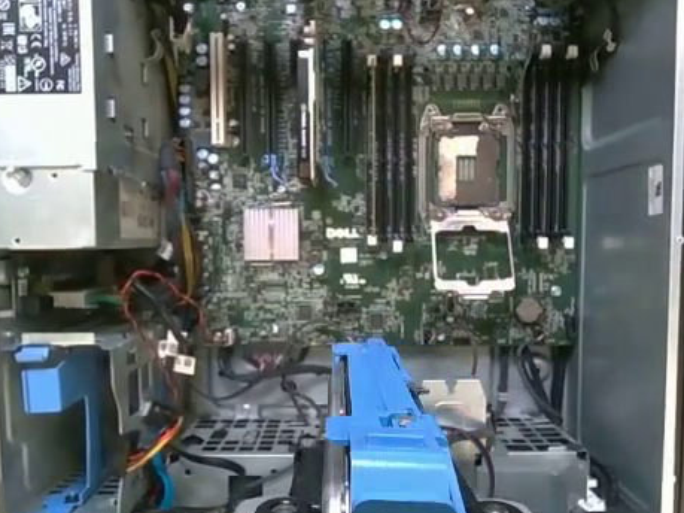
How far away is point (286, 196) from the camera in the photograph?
1.560 feet

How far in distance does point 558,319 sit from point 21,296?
401mm

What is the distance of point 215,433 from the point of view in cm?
44.9

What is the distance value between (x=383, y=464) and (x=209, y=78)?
1.398 ft

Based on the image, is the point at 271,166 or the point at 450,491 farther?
the point at 271,166

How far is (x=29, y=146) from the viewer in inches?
12.91

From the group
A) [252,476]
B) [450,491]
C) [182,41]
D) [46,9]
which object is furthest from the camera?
[182,41]

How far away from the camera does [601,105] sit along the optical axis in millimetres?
453

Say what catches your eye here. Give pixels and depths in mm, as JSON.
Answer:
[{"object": "blue-edged disk", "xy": [391, 466], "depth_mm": 97}]

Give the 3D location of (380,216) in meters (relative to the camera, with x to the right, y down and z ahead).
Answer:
(0.031, -0.031, 0.475)

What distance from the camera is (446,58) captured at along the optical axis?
473 mm

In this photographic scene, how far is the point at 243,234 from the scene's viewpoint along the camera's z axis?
47.6 cm

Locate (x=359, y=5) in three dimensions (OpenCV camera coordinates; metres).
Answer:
(0.014, -0.199, 0.473)

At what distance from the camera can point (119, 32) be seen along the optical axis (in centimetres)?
37.0

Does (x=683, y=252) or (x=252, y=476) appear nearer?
(x=683, y=252)

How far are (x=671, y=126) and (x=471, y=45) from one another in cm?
18.2

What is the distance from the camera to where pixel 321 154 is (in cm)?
46.6

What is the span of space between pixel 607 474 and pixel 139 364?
34.1 cm
